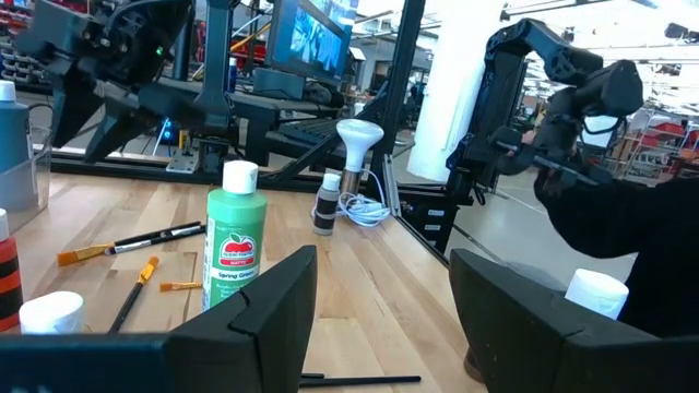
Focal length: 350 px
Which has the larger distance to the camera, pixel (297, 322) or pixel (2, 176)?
Pixel (2, 176)

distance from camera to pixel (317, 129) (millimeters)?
809 millimeters

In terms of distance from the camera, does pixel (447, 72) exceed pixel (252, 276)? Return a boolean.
True

